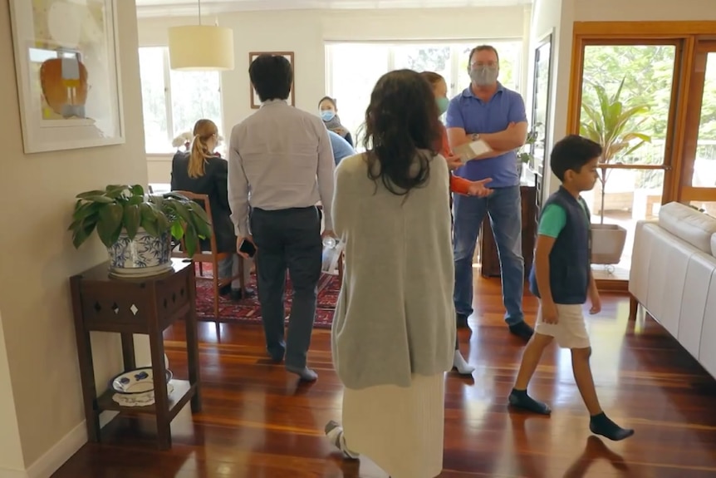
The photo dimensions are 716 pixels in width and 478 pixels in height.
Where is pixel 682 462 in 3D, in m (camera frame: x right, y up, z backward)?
(1.20, -0.82, -2.20)

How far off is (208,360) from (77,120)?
4.77ft

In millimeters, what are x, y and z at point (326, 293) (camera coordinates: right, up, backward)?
(-220, -382, -4215)

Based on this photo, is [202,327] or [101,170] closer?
[101,170]

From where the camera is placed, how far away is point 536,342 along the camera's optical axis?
244cm

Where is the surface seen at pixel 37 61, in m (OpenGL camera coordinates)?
(-1.06, 0.59, -1.97)

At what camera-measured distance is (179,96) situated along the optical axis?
6965mm

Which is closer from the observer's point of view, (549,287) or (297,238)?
(549,287)

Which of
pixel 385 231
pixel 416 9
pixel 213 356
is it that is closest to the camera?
pixel 385 231

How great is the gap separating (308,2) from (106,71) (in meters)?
4.19

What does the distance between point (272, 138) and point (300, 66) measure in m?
4.10

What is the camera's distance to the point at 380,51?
6.43 meters

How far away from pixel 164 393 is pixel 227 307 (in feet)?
5.53

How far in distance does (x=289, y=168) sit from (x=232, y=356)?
3.80ft

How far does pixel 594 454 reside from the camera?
2.25m

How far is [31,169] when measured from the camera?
6.50ft

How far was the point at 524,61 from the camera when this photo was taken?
611cm

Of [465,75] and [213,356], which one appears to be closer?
[213,356]

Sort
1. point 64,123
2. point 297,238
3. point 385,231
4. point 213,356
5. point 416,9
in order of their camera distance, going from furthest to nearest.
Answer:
point 416,9
point 213,356
point 297,238
point 64,123
point 385,231

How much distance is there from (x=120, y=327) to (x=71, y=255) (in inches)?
13.1

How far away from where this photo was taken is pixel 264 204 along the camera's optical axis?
2.66 metres

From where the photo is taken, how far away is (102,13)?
229 centimetres

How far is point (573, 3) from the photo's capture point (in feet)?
13.6
